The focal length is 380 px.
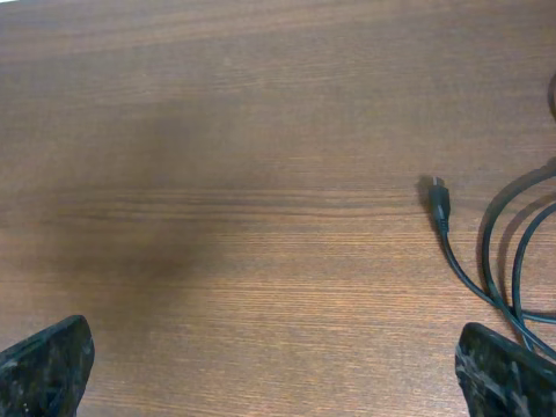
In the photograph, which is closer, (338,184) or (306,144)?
(338,184)

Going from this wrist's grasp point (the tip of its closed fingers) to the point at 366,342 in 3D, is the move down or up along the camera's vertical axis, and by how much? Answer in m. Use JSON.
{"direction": "down", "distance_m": 0.076}

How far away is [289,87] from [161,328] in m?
0.299

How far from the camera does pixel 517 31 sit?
1.395ft

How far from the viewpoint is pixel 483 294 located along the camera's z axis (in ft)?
1.013

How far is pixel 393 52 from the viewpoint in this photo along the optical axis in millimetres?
443

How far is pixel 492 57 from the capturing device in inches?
16.36

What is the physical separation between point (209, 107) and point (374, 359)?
1.082 feet

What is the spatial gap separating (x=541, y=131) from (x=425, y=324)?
22.7 centimetres

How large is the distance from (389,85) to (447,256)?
20.5 cm

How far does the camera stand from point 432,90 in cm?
40.9

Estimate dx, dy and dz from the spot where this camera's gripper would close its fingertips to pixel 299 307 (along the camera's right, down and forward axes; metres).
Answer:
(0.019, 0.053, 0.237)

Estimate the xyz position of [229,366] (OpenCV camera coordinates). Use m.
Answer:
(-0.041, 0.135, 0.320)

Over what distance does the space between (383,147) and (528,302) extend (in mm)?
188

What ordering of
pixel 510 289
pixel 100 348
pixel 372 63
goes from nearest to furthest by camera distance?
1. pixel 510 289
2. pixel 100 348
3. pixel 372 63

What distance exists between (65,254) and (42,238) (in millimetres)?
40

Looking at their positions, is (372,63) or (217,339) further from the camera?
(372,63)

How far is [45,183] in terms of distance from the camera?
0.445m

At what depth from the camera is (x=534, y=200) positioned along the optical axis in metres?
0.337

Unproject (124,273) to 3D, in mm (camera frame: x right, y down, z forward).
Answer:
(-153, 65, 375)

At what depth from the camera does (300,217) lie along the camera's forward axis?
37.0 cm

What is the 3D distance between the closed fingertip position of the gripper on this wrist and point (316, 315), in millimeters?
241

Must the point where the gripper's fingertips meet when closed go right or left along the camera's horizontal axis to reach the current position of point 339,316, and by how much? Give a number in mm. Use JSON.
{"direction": "right", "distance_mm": 54}

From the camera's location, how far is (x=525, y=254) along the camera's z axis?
0.319m

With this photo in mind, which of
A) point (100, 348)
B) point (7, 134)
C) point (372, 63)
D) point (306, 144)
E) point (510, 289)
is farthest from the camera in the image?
point (7, 134)

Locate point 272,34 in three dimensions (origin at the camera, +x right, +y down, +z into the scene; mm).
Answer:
(-7, -229, 491)

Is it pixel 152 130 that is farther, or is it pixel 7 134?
pixel 7 134
